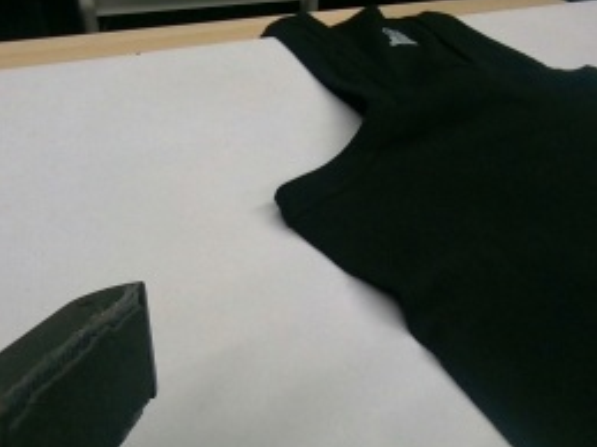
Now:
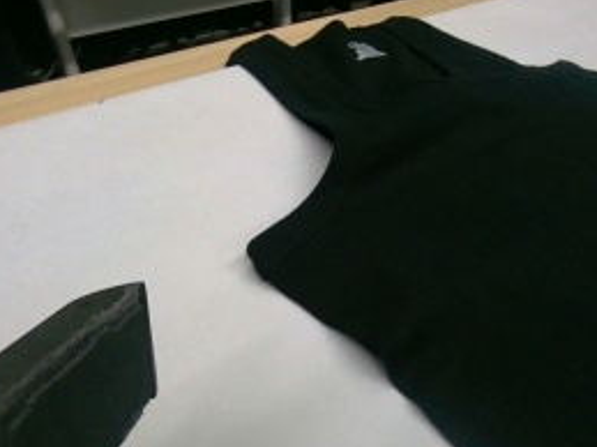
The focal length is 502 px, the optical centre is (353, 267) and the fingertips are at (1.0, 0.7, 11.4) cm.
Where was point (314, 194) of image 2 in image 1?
[342, 155]
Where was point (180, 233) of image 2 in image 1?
[209, 177]
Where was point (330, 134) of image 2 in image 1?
[361, 106]
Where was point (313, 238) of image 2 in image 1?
[339, 194]
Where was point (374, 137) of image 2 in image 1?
[404, 110]
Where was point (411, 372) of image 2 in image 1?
[428, 323]
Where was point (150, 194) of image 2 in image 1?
[182, 140]
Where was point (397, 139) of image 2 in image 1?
[426, 116]
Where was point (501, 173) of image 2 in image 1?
[524, 158]
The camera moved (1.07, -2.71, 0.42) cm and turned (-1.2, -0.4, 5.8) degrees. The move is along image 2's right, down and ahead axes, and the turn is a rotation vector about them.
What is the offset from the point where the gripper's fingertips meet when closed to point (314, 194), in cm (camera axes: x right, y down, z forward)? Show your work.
In image 1: (342, 155)
Lens distortion: small
With the camera's turn undone = (342, 155) rotated by (1.2, 0.4, -5.8) degrees = (334, 145)
Parallax in y = 145 − 194 = -49 px
Pixels from centre = 145 − 267 = -122 px
Depth = (focal length × move down − pixels from centre × move ahead) / parallax = (502 × (-2.71) − (-122) × 0.42) / (-49) = (-1360.42 − (-51.24)) / (-49) = -1309.18 / (-49) = 26.7 cm
Right of the camera = (x − centre x) × depth / focal length = (314 − 353) × 26.7 / 502 = -2.1 cm
Down from the camera = (y − centre y) × depth / focal length = (194 − 267) × 26.7 / 502 = -3.9 cm
From the fingertips = (right, down, depth) − fingertips = (-2.1, -3.9, 26.7) − (1.0, 0.7, 11.4) = (-3.1, -4.6, 15.3) cm
Between the fingers? no
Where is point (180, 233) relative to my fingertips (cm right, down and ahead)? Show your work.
In image 1: (209, 177)
Lens distortion: small
With the camera's turn undone = (209, 177) rotated by (1.2, 0.4, -5.8) degrees = (203, 181)
Parallax in y = 181 − 233 = -52 px
Pixels from centre = 181 − 267 = -86 px
Depth = (focal length × move down − pixels from centre × move ahead) / parallax = (502 × (-2.71) − (-86) × 0.42) / (-52) = (-1360.42 − (-36.12)) / (-52) = -1324.3 / (-52) = 25.5 cm
Right of the camera = (x − centre x) × depth / focal length = (180 − 353) × 25.5 / 502 = -8.8 cm
Down from the camera = (y − centre y) × depth / focal length = (233 − 267) × 25.5 / 502 = -1.7 cm
From the fingertips = (right, down, depth) − fingertips = (-8.8, -1.7, 25.5) − (1.0, 0.7, 11.4) = (-9.8, -2.4, 14.1) cm
Between the fingers? no
